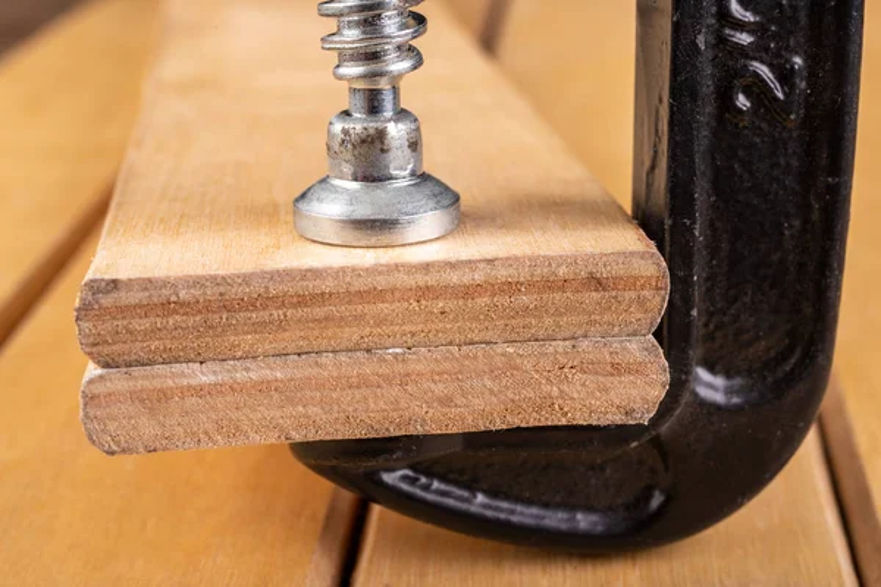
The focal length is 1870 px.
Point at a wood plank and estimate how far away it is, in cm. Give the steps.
Pixel: (373, 394)
Endpoints: (82, 411), (668, 380)
Apparent span = √((668 - 82)² + (411 - 380)²) = 587 px
Physical span ≈ 5.2 cm
Depth = focal length · physical span / apparent span = 1870 · 5.2 / 587 = 16.6 cm
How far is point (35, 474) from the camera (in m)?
0.211
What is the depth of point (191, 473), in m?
0.212
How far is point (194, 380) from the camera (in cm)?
16.3
